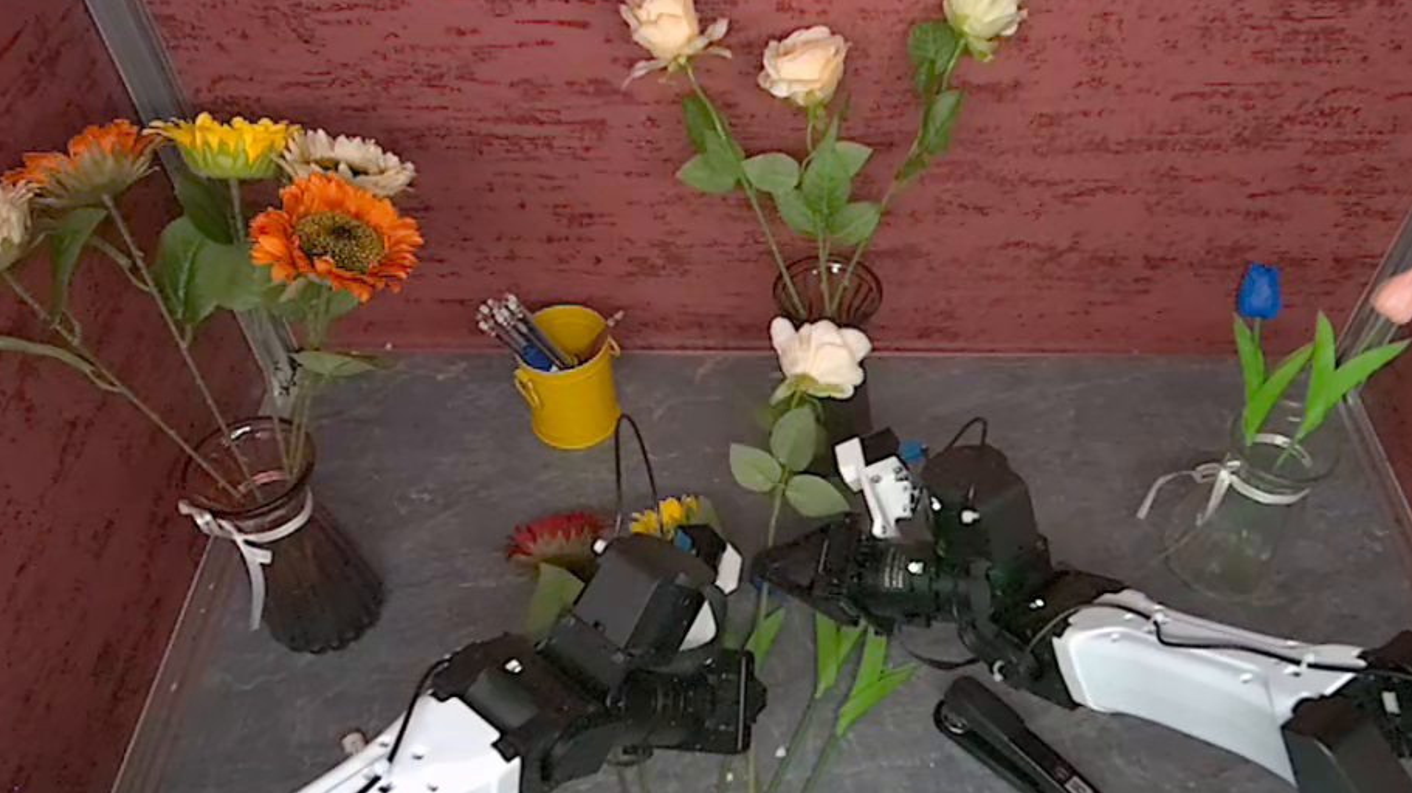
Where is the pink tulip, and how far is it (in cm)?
(1336, 372), 91.9 cm
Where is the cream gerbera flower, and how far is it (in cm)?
(313, 151), 80.0 cm
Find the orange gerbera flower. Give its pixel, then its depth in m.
(103, 160), 0.746 m
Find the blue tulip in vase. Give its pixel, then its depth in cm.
(1259, 285), 89.0 cm
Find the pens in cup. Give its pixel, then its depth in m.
(504, 316), 1.024 m
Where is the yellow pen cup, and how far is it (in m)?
(577, 406), 1.108 m
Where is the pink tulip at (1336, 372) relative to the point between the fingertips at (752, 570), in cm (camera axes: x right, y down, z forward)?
47.8, -15.7, 5.6
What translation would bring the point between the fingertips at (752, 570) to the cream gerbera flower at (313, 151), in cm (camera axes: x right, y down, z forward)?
-31.2, -30.5, -6.3
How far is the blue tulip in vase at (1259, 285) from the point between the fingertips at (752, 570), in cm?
46.0
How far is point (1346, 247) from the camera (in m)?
1.161
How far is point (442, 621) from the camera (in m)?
1.023
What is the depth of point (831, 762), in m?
0.940
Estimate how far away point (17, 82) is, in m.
0.837
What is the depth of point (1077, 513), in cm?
110.5
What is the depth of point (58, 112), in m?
0.888
